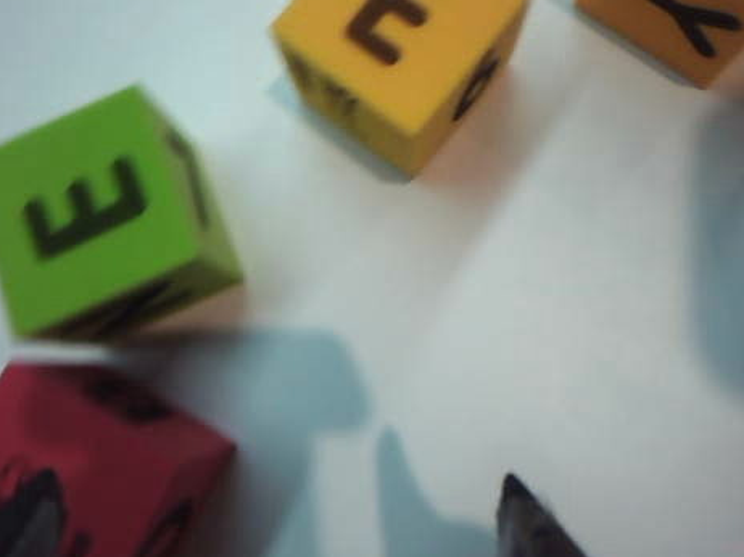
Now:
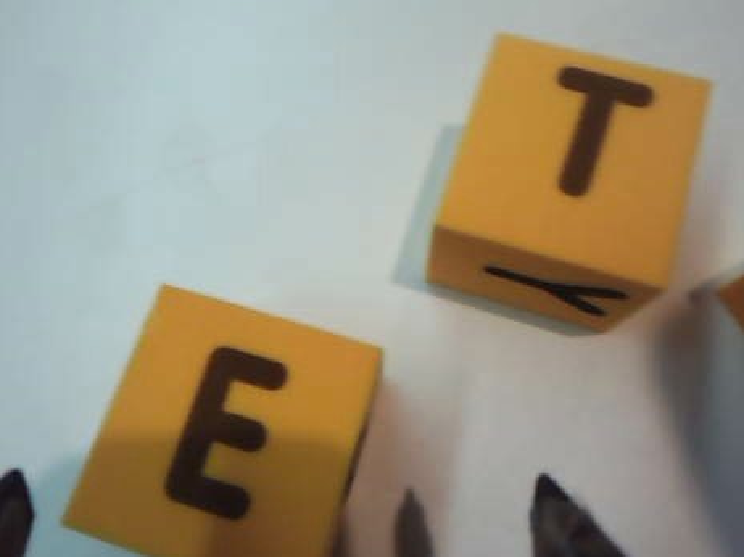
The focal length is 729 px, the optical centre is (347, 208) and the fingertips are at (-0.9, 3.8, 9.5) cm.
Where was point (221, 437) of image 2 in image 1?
[394, 10]
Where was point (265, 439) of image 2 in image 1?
[426, 21]
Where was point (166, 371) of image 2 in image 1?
out of view
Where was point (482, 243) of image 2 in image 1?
out of view
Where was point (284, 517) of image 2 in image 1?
[422, 74]
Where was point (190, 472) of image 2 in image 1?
[364, 27]
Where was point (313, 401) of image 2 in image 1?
[468, 7]
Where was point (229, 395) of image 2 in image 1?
out of view
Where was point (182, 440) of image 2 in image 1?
[365, 4]
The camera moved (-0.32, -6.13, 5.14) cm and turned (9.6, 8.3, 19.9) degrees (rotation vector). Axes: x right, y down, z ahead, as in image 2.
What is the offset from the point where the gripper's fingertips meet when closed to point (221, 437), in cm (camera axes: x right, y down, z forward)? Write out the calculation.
Match in image 1: (394, 10)
Lens distortion: small
With the camera's turn undone = (394, 10) rotated by (-9.6, -8.3, -19.9) degrees = (242, 147)
Shift in y = 147 − 437 = -290 px
Pixels from centre = 147 − 208 = -61 px
Depth = (focal length × move down − pixels from centre × move ahead) / shift = (729 × (-6.13) − (-61) × 5.14) / (-290) = (-4468.77 − (-313.54)) / (-290) = -4155.23 / (-290) = 14.3 cm
Right of the camera = (x − centre x) × depth / focal length = (221 − 347) × 14.3 / 729 = -2.5 cm
Down from the camera = (y − centre y) × depth / focal length = (437 − 208) × 14.3 / 729 = 4.5 cm
From the fingertips = (right, down, depth) − fingertips = (-2.5, 4.5, 14.3) − (-0.9, 3.8, 9.5) = (-1.6, 0.7, 4.8) cm
Between the fingers? no
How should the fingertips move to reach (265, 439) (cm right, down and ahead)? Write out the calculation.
Match in image 1: (426, 21)
Lens distortion: small
With the camera's turn undone = (426, 21) rotated by (-9.6, -8.3, -19.9) degrees = (276, 148)
Shift in y = 148 − 439 = -291 px
Pixels from centre = 148 − 208 = -60 px
Depth = (focal length × move down − pixels from centre × move ahead) / shift = (729 × (-6.13) − (-60) × 5.14) / (-291) = (-4468.77 − (-308.4)) / (-291) = -4160.37 / (-291) = 14.3 cm
Right of the camera = (x − centre x) × depth / focal length = (265 − 347) × 14.3 / 729 = -1.6 cm
Down from the camera = (y − centre y) × depth / focal length = (439 − 208) × 14.3 / 729 = 4.5 cm
From the fingertips = (right, down, depth) − fingertips = (-1.6, 4.5, 14.3) − (-0.9, 3.8, 9.5) = (-0.7, 0.7, 4.8) cm
Between the fingers? no
